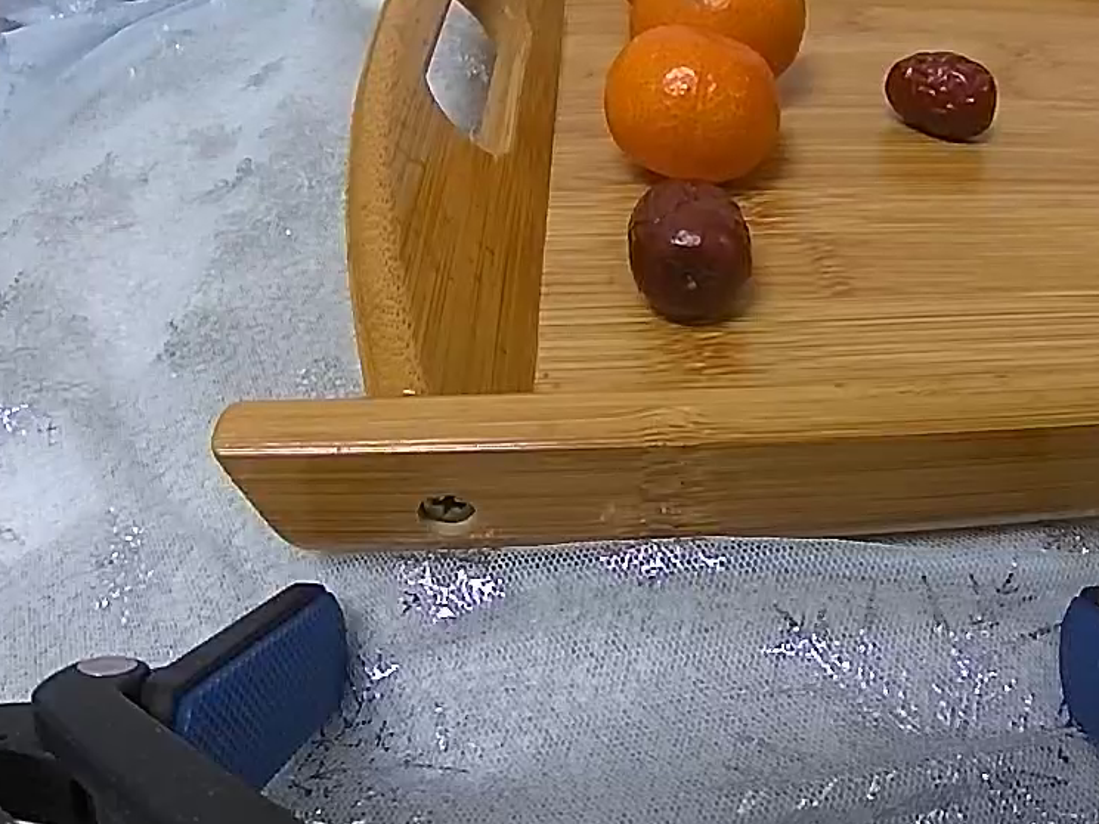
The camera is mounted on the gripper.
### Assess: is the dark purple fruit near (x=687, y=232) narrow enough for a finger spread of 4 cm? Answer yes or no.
yes

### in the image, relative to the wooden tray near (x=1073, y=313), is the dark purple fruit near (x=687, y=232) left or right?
left

